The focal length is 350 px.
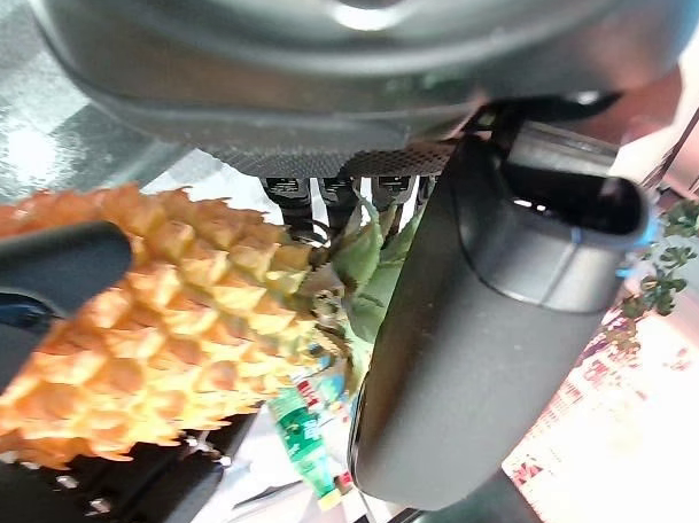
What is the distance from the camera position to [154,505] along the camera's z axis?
0.137 metres

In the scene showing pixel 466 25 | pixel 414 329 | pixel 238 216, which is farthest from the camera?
pixel 238 216

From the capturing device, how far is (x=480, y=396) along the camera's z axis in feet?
0.202

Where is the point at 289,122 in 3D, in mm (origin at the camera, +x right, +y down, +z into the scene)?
(-9, -22, 56)

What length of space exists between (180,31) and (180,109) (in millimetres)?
12

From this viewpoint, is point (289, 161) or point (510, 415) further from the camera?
point (289, 161)

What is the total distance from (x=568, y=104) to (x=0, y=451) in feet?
0.562

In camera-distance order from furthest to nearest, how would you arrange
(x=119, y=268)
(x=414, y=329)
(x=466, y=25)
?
(x=119, y=268) > (x=414, y=329) > (x=466, y=25)

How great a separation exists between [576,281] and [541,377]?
0.020m

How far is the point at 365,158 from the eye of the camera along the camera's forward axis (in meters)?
0.090

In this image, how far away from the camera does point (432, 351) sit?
6.1cm

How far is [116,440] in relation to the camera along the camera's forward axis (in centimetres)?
11.4

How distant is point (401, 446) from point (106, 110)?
82mm

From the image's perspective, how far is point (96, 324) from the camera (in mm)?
96

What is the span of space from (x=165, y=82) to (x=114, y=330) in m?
0.075

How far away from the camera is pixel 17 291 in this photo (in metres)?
0.070

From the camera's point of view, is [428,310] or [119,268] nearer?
[428,310]

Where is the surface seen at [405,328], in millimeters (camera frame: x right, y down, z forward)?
(11, 13, 67)

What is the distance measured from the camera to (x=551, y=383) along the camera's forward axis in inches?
2.35

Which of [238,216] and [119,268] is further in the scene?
[238,216]

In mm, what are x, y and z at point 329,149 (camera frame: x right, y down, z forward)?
(-4, -21, 67)

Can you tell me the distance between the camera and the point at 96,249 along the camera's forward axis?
8.2 cm

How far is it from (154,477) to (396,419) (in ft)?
0.425
